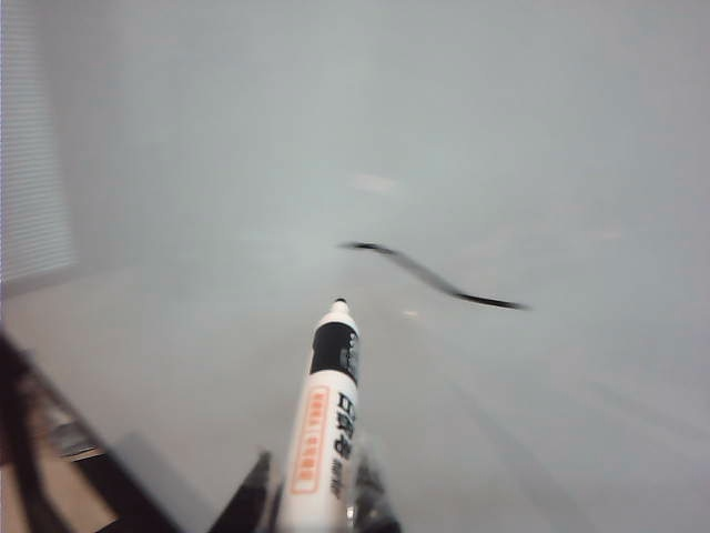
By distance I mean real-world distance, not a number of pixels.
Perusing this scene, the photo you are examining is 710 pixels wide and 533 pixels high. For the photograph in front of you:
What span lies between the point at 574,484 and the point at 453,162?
1.291 feet

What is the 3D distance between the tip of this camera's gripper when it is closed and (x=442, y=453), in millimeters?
526

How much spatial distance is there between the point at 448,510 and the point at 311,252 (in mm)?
363

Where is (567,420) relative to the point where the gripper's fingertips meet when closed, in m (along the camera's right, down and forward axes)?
(0.232, 0.131, 0.454)

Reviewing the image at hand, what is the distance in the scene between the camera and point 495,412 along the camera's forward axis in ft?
1.884

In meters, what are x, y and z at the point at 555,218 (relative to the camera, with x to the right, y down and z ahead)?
(0.244, -0.059, 0.636)

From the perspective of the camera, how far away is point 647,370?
0.564 m

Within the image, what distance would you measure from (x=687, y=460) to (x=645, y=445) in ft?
0.124

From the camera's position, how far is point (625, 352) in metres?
0.581

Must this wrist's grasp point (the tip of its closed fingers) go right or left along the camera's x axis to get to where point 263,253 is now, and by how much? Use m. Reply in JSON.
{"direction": "left", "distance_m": 0.133}

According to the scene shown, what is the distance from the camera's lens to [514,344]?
0.610m

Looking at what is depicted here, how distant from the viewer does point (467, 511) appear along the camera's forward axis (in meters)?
0.561

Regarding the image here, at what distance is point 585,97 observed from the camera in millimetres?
602

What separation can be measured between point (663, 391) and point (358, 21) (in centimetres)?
55.6

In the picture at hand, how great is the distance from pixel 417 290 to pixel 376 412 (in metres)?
0.163

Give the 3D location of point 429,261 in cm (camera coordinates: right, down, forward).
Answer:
(9.0, -0.5, 66.0)

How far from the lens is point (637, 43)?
1.873ft

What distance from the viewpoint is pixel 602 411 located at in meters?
0.546

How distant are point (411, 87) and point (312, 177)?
17.5 centimetres

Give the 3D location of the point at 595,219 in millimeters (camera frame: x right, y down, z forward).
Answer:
(287, -56, 622)

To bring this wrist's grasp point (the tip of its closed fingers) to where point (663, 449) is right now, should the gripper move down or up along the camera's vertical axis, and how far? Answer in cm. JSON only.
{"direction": "down", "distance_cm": 14.7}

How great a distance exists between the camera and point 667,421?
20.55 inches
